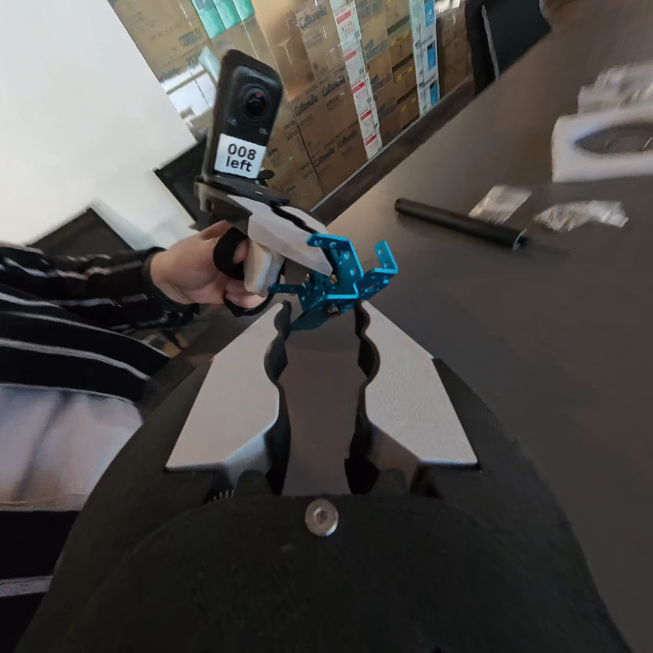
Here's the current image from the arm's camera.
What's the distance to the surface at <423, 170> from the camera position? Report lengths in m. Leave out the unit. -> 0.398
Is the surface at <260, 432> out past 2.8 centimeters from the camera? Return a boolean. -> true
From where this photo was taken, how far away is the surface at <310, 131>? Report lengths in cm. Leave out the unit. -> 247.9
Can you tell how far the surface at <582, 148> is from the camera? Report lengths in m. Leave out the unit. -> 0.304
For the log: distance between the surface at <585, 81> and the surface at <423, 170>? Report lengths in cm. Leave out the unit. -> 25.7
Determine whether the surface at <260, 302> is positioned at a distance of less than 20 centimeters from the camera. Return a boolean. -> false
